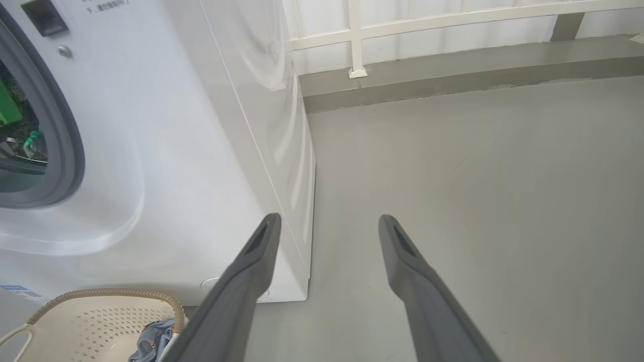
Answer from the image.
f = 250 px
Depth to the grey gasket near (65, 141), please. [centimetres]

21.3 cm

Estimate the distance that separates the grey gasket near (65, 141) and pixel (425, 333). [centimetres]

30.8 cm

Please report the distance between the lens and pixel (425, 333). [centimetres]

6.3 cm

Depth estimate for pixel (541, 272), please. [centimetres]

39.5 cm

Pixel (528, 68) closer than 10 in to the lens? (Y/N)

N

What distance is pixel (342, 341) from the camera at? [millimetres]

376 mm

